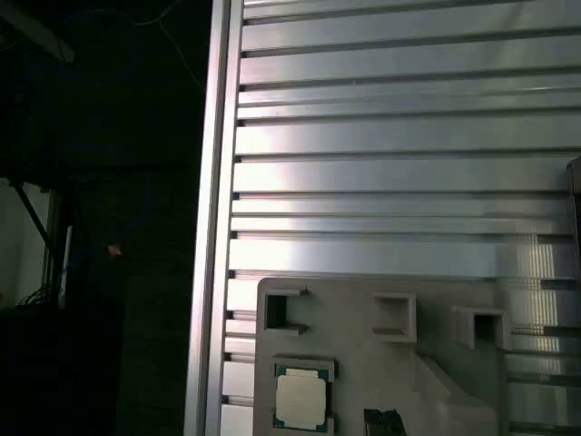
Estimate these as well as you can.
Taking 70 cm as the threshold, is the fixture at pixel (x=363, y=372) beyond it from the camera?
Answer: no
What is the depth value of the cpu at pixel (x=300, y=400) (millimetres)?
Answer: The camera is 316 mm from the cpu at pixel (x=300, y=400).
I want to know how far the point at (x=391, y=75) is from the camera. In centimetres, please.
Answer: Approximately 34.6 cm.
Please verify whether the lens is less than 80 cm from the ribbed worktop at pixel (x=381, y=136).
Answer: yes
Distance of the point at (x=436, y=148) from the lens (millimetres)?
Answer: Depth: 337 mm.
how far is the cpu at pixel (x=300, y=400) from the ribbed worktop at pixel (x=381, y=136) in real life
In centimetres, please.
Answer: 25.3 cm
